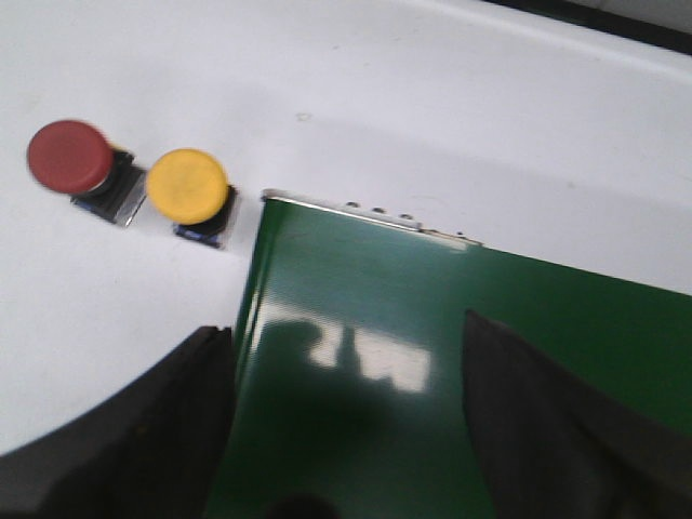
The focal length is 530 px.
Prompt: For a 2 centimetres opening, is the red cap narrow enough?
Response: no

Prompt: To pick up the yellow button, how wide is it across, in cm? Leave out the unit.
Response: 3.8

